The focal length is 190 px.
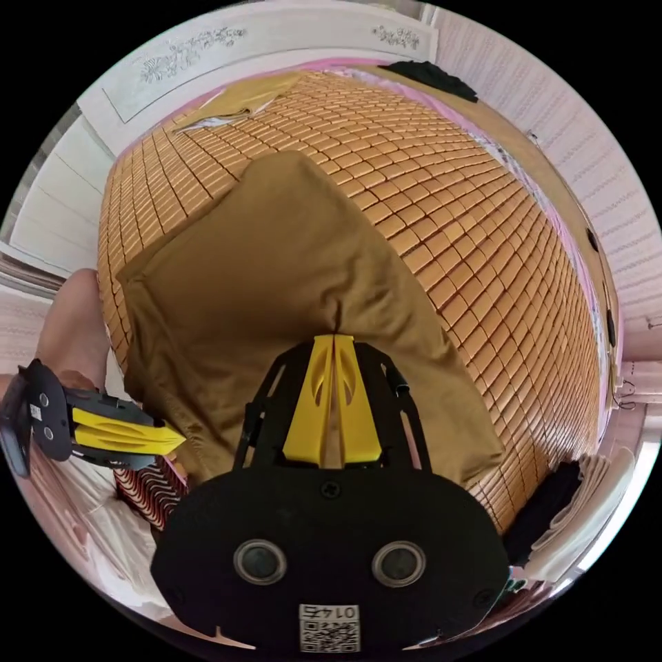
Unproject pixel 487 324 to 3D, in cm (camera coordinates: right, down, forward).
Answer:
(17.8, -1.5, 17.9)

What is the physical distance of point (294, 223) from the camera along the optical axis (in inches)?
6.93

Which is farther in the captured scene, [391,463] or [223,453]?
[223,453]

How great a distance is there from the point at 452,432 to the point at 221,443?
0.23 meters

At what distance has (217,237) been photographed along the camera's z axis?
0.563ft

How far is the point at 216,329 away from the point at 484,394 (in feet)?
0.94

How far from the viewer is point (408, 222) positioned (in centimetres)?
18.4

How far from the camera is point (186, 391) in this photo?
157 mm

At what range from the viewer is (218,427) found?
0.16m

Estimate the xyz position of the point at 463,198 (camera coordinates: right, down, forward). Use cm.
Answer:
(18.7, -19.7, 19.5)

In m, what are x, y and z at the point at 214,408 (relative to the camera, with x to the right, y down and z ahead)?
(-0.112, 0.067, 0.157)

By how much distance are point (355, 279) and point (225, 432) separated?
0.19 m

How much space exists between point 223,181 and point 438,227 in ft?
0.91

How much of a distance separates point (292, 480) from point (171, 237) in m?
0.28

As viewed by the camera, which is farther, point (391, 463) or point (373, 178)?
point (373, 178)

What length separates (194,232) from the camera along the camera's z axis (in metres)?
0.17

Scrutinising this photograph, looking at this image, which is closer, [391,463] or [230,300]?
[391,463]

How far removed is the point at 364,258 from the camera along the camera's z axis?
0.577 feet

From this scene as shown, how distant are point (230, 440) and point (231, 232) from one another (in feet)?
0.69

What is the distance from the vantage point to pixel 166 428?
140 mm

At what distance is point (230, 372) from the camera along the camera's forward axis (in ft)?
0.53
